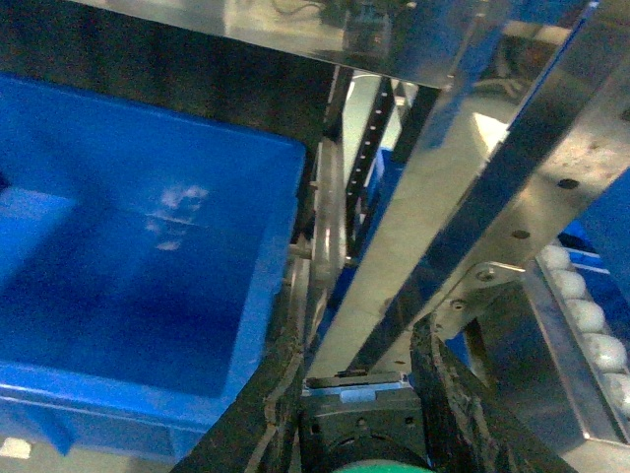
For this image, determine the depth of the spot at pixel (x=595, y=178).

23.2 cm

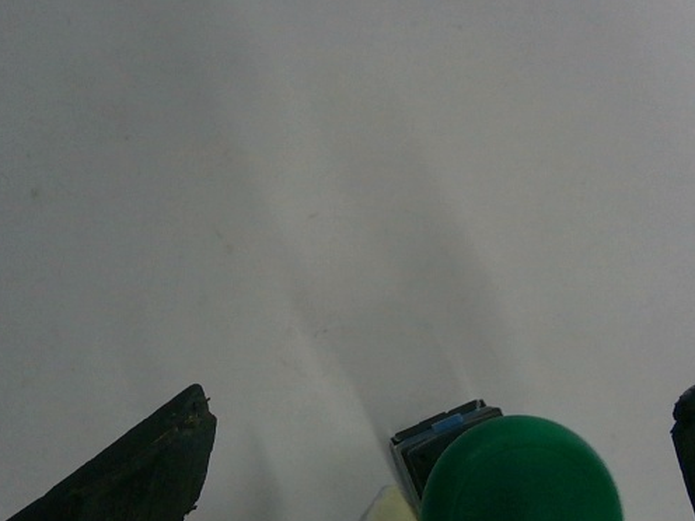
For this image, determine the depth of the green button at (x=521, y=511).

9.3 cm

